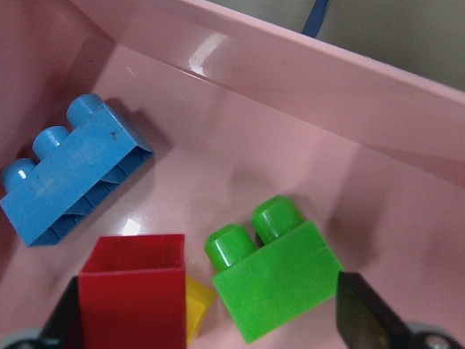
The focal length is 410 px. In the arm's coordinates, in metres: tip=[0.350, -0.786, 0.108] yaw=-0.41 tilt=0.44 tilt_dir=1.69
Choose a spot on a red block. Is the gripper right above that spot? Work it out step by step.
Red block: pixel (132, 275)
Where the gripper would land: (213, 284)
Gap right in the picture ≈ -0.018 m
Gap up in the picture ≈ 0.005 m
Picture right, in the arm's axes = (cos(yaw), sin(yaw)) = (cos(-0.41), sin(-0.41)) = (0.917, -0.399)
Picture up, in the arm's axes = (-sin(yaw), cos(yaw)) = (0.399, 0.917)
Move = gap right × picture right + gap up × picture up = -0.018 × (0.917, -0.399) + 0.005 × (0.399, 0.917) = (-0.015, 0.012) m
Target = tip + move = (0.350, -0.786) + (-0.015, 0.012) = (0.335, -0.774) m
Length of the move = √((-0.015)² + 0.012²) = 0.019 m
Lined up (within 0.02 m)? 0.019 < 0.02, so yes
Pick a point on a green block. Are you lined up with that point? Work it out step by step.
Green block: pixel (271, 284)
Where the gripper would land: (213, 284)
Gap right in the picture ≈ 0.019 m
Gap up in the picture ≈ -0.005 m
Picture right, in the arm's axes = (cos(yaw), sin(yaw)) = (cos(-0.41), sin(-0.41)) = (0.917, -0.399)
Picture up, in the arm's axes = (-sin(yaw), cos(yaw)) = (0.399, 0.917)
Move = gap right × picture right + gap up × picture up = 0.019 × (0.917, -0.399) + (-0.005) × (0.399, 0.917) = (0.015, -0.012) m
Target = tip + move = (0.350, -0.786) + (0.015, -0.012) = (0.365, -0.798) m
Length of the move = √(0.015² + (-0.012)²) = 0.019 m
Lined up (within 0.02 m)? 0.019 < 0.02, so yes
